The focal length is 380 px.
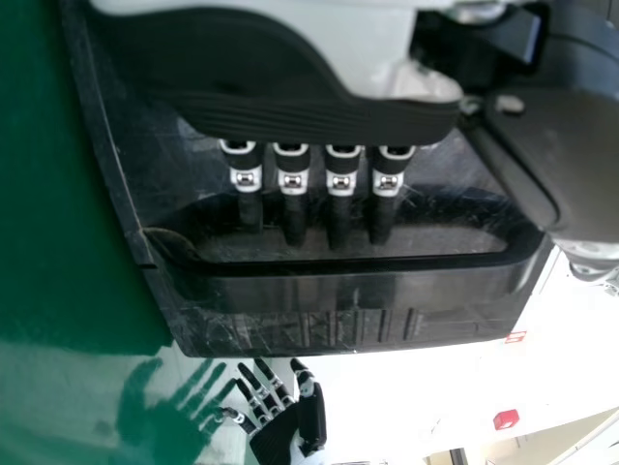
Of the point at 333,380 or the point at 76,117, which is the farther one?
the point at 333,380

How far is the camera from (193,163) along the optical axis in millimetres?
157

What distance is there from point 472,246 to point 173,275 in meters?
0.15

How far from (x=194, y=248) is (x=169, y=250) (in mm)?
14

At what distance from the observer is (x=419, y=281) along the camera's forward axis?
0.19 meters

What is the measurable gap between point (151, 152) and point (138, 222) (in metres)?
0.04

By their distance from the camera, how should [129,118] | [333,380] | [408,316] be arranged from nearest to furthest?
[129,118]
[408,316]
[333,380]

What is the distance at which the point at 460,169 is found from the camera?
165mm

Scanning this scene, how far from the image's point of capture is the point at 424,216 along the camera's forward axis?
0.585ft

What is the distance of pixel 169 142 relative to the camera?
5.96 inches

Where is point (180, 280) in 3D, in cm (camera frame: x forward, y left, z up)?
(18.4, 6.9, -2.9)

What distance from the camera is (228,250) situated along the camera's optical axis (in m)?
0.18

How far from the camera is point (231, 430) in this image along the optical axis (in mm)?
406

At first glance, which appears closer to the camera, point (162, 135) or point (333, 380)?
point (162, 135)

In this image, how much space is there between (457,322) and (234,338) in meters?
0.15

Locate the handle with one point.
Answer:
(347, 287)

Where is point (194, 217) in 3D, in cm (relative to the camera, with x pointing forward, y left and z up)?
(17.3, 5.8, 0.2)

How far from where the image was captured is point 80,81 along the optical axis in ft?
0.44
